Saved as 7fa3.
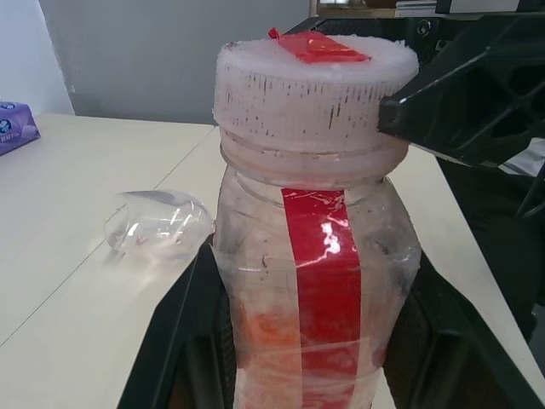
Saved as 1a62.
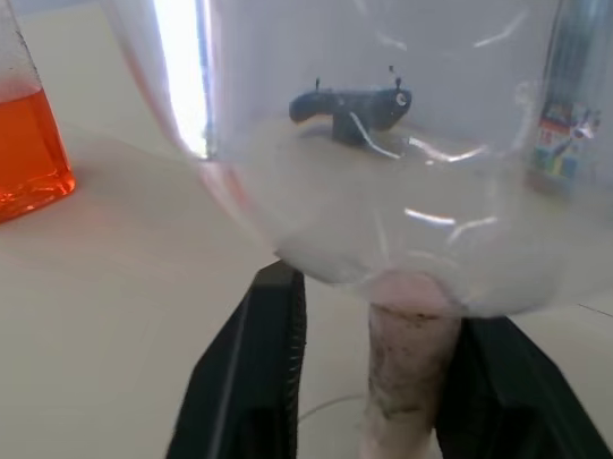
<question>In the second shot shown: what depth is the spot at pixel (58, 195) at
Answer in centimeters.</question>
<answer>roughly 22.8 centimeters</answer>
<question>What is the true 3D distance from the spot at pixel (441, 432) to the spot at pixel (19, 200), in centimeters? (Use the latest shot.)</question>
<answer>roughly 22.2 centimeters</answer>
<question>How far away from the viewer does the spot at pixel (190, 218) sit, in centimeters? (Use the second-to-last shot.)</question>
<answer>roughly 29.6 centimeters</answer>
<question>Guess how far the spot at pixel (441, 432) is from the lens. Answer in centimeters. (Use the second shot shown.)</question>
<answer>roughly 7.4 centimeters</answer>
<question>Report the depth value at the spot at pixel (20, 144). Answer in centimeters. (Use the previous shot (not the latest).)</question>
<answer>roughly 54.2 centimeters</answer>
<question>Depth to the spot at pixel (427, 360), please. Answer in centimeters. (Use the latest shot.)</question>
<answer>roughly 6.8 centimeters</answer>
